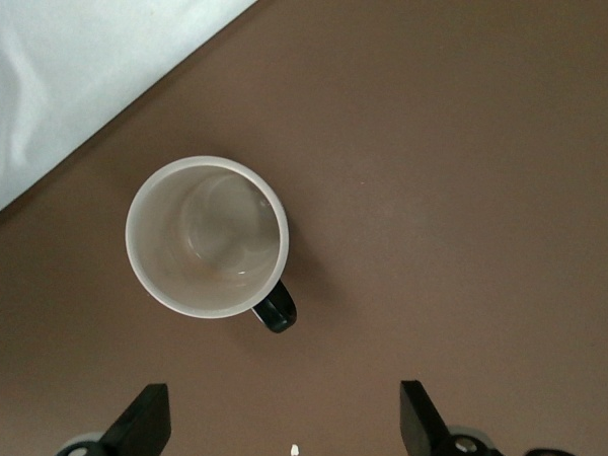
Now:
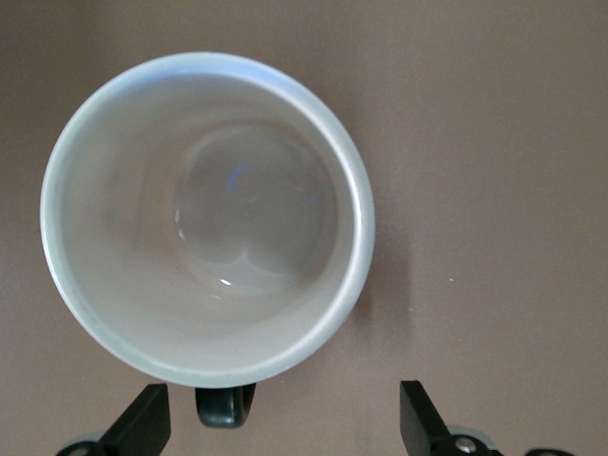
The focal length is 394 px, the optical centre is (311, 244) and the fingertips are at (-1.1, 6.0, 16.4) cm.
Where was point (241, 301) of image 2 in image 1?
[256, 277]
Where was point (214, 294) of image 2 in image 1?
[238, 283]
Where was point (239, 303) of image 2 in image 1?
[256, 278]
